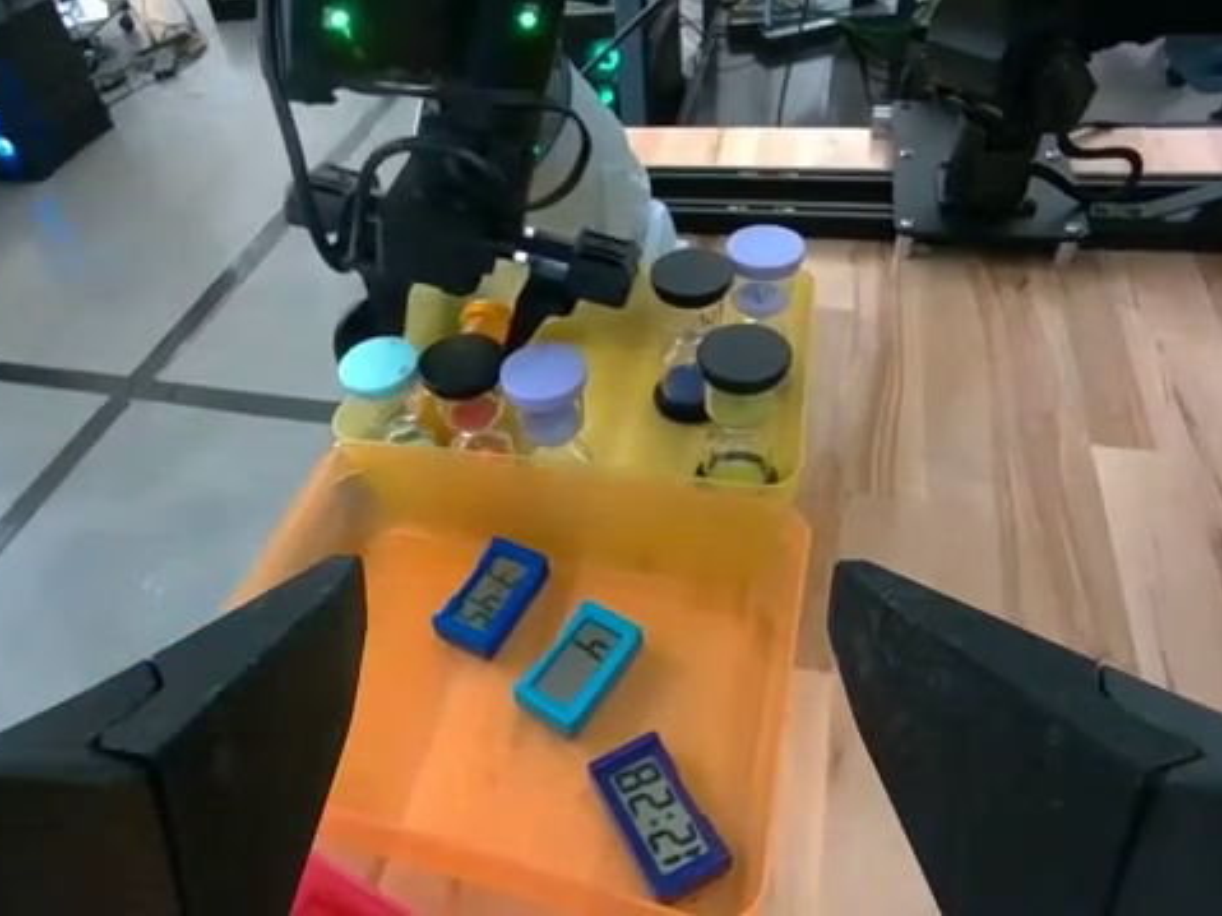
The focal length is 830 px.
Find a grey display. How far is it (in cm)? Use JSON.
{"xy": [662, 815], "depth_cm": 34.5}
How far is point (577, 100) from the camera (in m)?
0.50
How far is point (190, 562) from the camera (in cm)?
163.4
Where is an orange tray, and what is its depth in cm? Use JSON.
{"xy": [463, 799], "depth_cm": 37.4}
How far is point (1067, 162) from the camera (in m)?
0.62
